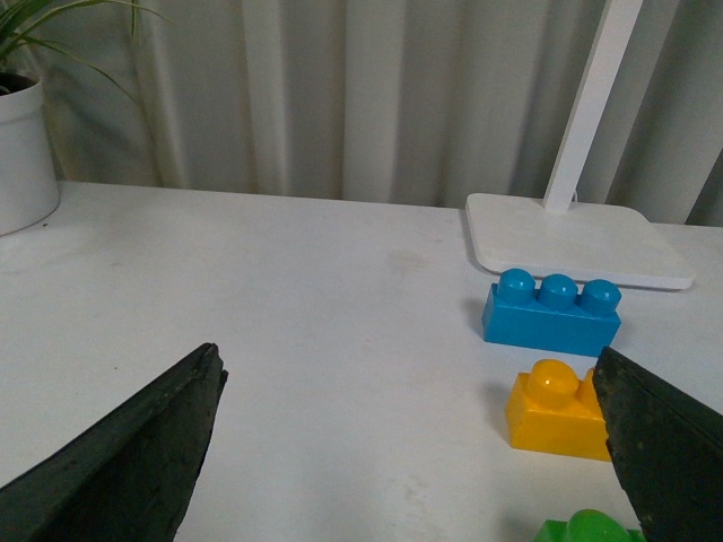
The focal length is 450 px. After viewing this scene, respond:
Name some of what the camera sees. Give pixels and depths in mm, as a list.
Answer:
- yellow block (554, 410): 262 mm
- white plant pot (25, 153): 453 mm

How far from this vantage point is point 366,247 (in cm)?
48.6

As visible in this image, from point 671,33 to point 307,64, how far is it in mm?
434

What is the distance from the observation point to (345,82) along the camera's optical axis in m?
0.564

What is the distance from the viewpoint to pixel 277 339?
35.9 cm

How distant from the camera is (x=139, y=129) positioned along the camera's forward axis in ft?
1.984

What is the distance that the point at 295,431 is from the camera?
0.286 m

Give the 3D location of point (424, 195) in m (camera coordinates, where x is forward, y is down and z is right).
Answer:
(0.643, -0.116, 0.090)

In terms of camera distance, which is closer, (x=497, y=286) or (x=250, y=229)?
(x=497, y=286)

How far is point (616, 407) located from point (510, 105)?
1.745 ft

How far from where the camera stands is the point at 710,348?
0.375m

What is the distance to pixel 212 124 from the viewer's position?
598 mm

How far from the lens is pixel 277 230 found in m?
0.510

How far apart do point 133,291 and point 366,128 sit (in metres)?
0.340

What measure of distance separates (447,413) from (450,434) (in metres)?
0.017

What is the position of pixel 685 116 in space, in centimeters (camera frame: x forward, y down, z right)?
(54.9, -19.8, 39.9)

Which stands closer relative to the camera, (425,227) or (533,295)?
(533,295)

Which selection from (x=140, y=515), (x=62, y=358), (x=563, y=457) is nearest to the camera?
(x=140, y=515)
